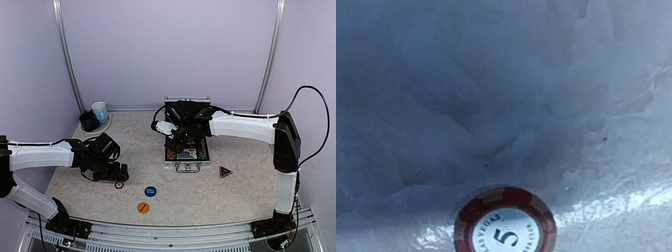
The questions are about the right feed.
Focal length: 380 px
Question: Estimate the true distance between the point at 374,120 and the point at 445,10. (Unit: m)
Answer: 0.047 metres

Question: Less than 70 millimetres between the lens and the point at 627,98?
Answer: nope

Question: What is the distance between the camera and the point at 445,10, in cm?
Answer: 12.8 centimetres

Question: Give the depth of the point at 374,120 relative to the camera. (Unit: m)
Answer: 0.133 metres

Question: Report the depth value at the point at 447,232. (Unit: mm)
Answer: 143 millimetres

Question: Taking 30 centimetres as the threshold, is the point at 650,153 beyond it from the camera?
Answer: nope

